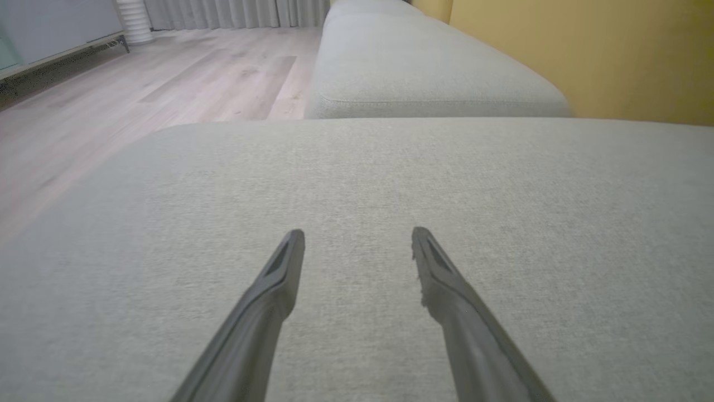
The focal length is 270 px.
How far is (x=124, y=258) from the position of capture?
0.18 meters

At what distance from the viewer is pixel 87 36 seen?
1841mm

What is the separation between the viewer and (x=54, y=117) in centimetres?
124.2

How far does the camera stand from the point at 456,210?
20.7 cm

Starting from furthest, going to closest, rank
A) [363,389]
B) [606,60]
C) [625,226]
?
[606,60] > [625,226] > [363,389]

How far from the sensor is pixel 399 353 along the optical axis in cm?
13.7

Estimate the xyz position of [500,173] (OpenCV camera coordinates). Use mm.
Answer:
(128, -35, 242)

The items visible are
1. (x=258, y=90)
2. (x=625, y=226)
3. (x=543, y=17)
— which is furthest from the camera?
(x=258, y=90)

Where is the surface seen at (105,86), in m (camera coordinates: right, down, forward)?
(-1.499, -0.748, 1.559)

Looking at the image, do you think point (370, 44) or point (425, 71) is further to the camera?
point (370, 44)

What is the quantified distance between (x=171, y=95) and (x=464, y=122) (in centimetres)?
165.9

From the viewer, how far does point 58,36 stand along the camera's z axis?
1.62 meters

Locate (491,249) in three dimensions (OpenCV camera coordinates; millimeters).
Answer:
(89, 24, 180)

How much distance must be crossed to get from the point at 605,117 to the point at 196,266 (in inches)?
28.90

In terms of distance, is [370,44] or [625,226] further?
[370,44]

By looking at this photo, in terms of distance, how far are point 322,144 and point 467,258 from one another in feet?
0.62

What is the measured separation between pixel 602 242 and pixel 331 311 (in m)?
0.19

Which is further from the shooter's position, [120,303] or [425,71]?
[425,71]

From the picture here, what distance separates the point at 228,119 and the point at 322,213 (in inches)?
48.12

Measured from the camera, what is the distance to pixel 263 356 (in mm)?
69

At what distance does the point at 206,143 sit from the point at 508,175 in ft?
1.05

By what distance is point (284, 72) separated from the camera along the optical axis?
1.76 metres

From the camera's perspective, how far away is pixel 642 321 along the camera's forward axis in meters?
0.14
